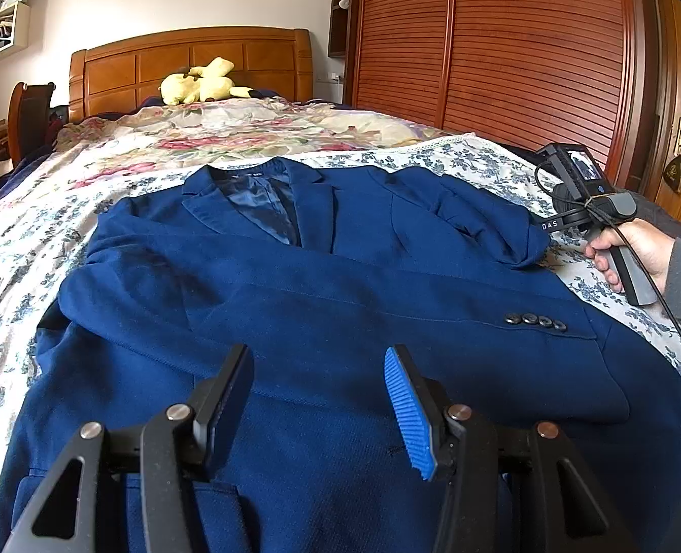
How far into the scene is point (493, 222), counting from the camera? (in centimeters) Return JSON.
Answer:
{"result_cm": 32.1}
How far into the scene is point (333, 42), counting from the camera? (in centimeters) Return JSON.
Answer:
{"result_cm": 162.0}
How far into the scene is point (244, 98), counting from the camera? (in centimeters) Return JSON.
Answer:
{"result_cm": 132.0}
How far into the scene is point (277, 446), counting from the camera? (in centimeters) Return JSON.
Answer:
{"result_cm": 12.8}
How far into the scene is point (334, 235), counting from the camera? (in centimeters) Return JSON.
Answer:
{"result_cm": 34.2}
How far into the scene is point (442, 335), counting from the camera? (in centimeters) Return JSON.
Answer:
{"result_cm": 20.1}
